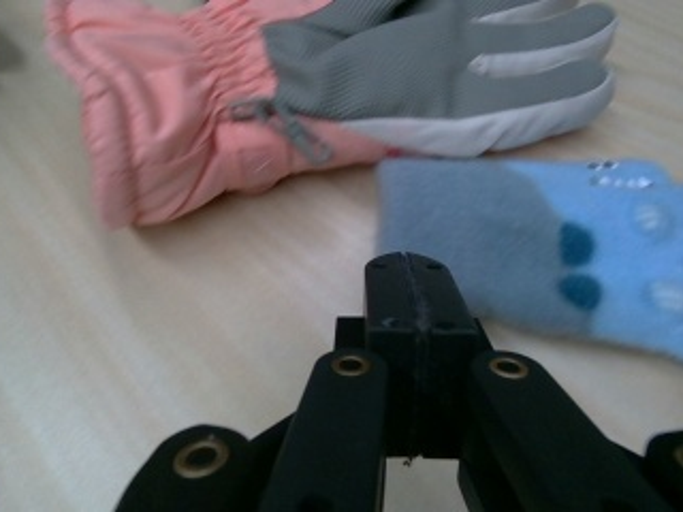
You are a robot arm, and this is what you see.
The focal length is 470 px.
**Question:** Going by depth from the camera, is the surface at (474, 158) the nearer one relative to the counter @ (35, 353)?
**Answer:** No.

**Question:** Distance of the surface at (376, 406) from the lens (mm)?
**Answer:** 60 millimetres.

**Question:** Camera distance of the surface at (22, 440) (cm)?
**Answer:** 13.5 centimetres.

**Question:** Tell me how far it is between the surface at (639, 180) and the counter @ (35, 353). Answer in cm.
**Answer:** 20.7 centimetres.

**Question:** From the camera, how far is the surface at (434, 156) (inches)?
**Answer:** 6.5 inches.

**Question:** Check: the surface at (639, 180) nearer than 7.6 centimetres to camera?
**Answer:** No.

